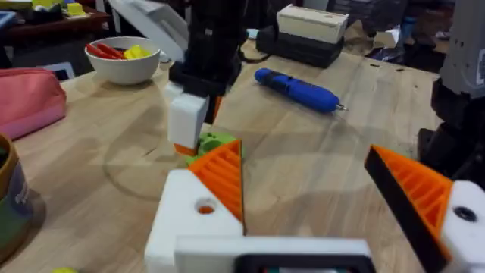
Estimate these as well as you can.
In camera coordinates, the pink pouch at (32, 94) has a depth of 44.4 centimeters.
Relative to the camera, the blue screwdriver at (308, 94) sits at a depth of 56.7 centimeters.
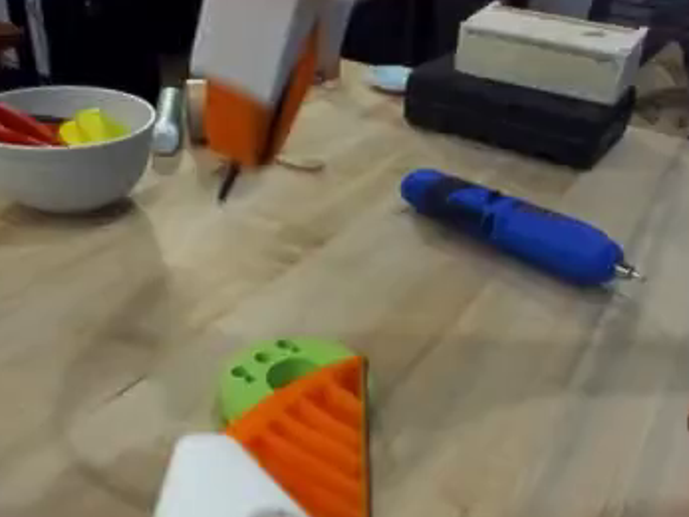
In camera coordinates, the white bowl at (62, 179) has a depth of 55.7 centimeters.
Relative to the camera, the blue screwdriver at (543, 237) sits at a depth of 56.7 centimeters.
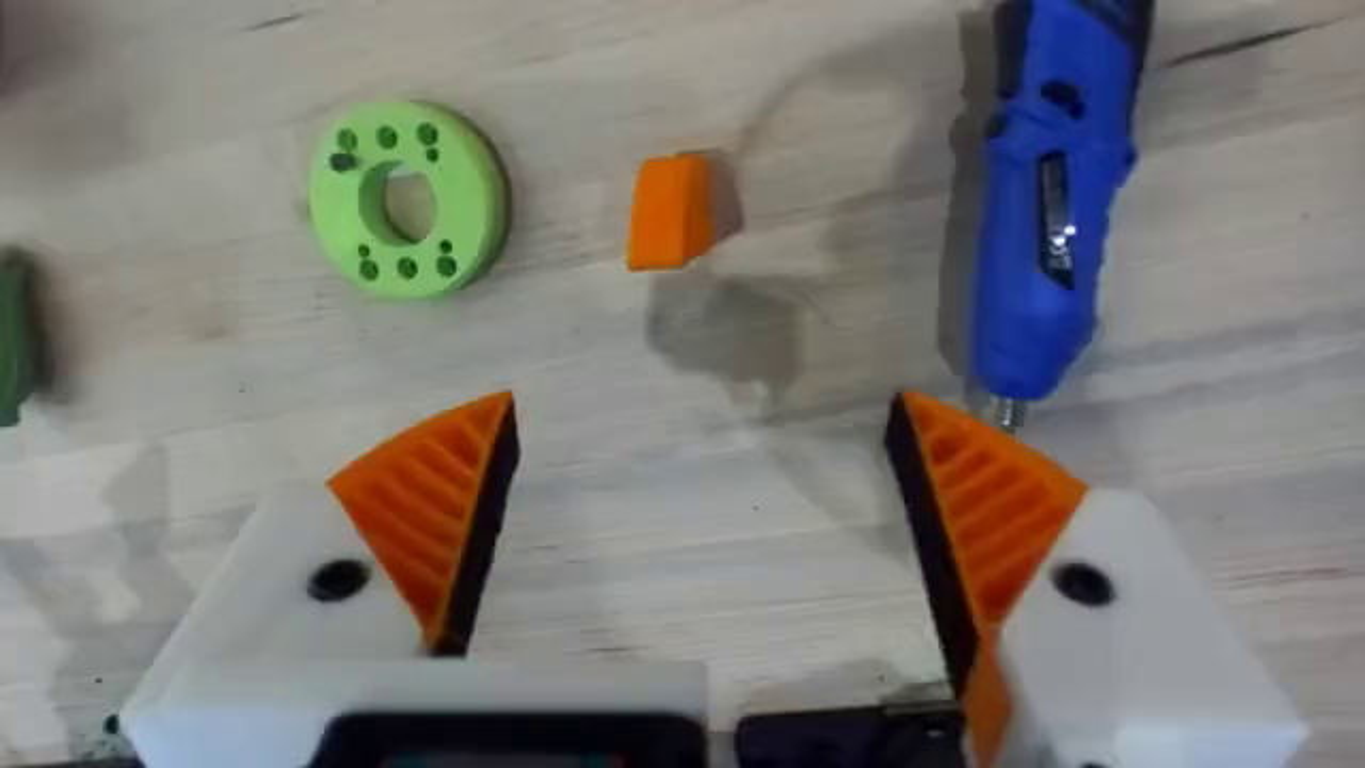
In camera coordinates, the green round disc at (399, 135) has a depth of 34.1 centimeters.
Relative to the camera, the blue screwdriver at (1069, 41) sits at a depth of 27.8 centimeters.
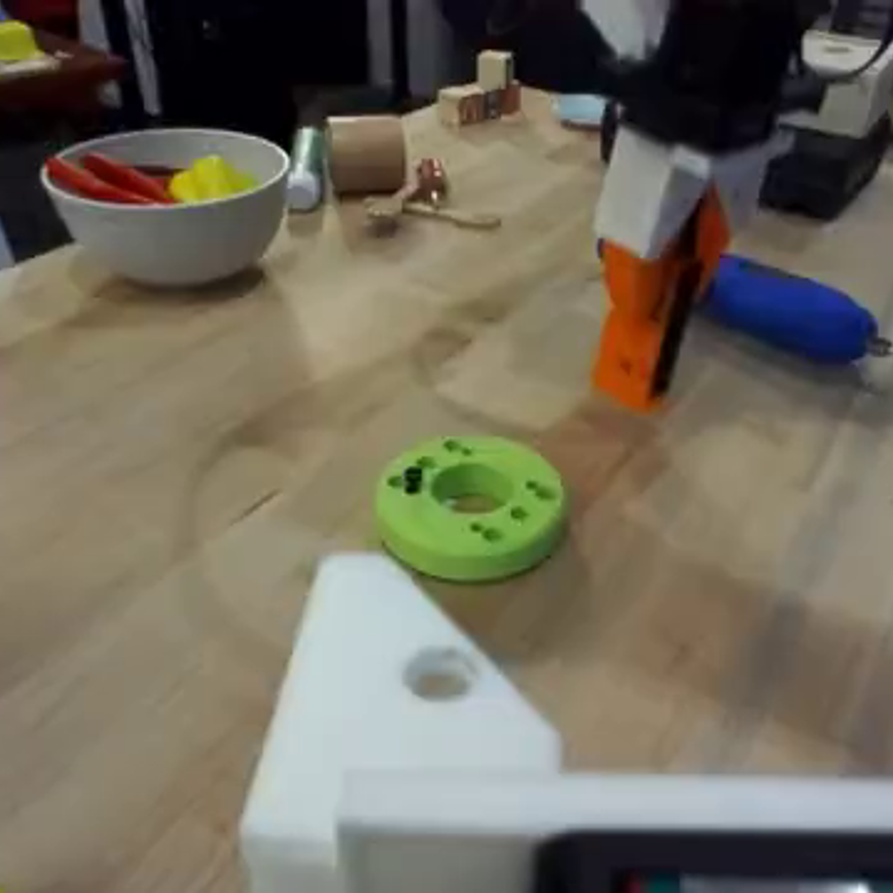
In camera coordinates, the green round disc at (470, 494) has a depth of 44.3 centimeters.
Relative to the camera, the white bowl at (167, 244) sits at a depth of 55.6 centimeters.
